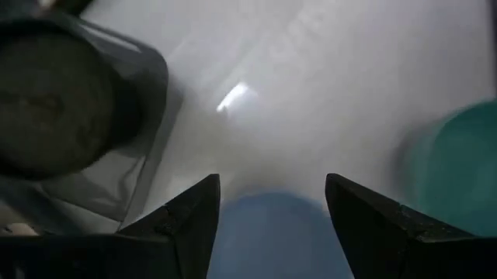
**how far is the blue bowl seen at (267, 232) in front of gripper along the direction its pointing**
0.137 m.

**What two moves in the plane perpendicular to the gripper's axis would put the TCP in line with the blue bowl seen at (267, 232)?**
Right 0.008 m, then down 0.138 m.

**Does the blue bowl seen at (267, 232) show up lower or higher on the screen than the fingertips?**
Lower.

